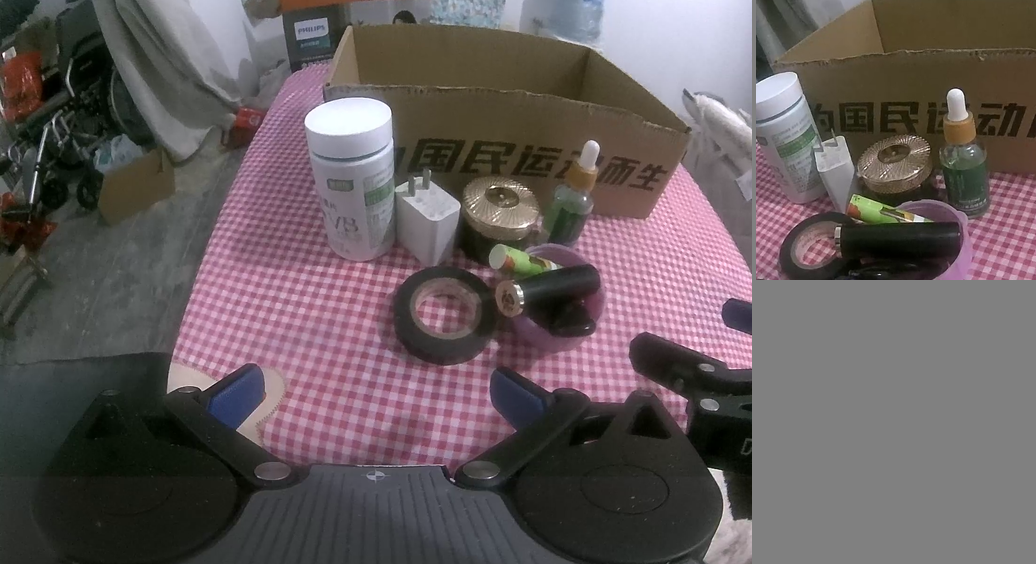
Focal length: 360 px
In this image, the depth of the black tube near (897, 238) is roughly 22 cm.
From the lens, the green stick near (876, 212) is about 24 cm away.
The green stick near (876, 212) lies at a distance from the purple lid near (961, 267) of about 7 cm.
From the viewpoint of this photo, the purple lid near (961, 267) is 21 cm away.
